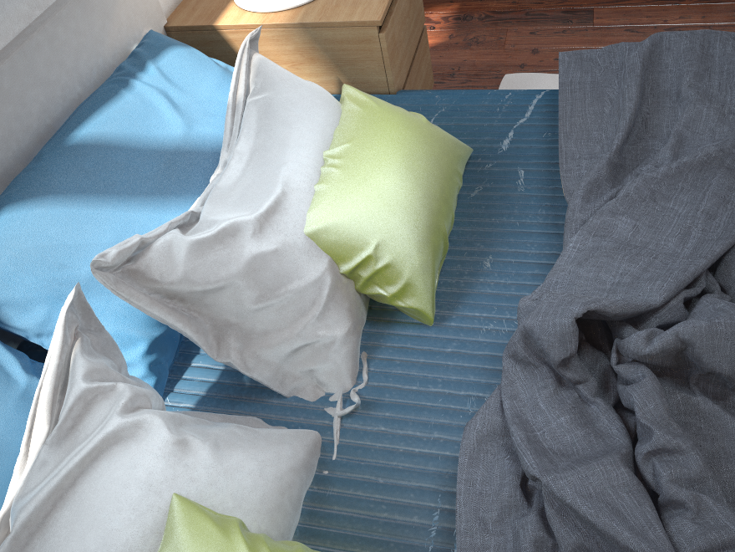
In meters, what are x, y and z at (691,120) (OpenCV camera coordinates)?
(0.63, -0.29, 1.36)

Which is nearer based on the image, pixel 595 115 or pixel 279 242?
pixel 279 242

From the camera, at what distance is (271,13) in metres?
1.80

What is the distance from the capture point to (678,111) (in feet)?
4.69

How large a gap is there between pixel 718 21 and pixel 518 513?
199 cm

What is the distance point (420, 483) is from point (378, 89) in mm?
1043

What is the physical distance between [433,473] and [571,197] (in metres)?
0.53

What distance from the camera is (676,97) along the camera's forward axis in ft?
4.77

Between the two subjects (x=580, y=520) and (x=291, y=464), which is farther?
(x=291, y=464)

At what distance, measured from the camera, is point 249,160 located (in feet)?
4.53

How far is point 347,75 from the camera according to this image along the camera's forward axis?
1835 mm

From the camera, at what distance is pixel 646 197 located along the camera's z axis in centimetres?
125

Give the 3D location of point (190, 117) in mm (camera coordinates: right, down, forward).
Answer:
(-387, -343, 1570)

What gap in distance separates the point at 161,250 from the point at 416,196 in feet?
1.51

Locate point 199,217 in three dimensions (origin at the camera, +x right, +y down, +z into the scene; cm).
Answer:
(-30, -11, 133)

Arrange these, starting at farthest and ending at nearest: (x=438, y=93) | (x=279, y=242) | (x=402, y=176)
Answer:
(x=438, y=93) → (x=402, y=176) → (x=279, y=242)

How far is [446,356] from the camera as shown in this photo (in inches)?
50.9

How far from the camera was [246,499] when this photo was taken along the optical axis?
107 centimetres

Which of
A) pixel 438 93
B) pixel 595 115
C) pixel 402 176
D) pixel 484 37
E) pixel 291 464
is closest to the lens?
pixel 291 464

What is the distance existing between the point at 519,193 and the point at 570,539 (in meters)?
0.75

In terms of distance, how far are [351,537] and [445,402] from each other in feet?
0.82

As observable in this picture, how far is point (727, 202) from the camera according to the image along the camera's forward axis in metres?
1.22

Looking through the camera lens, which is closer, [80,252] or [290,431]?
[290,431]
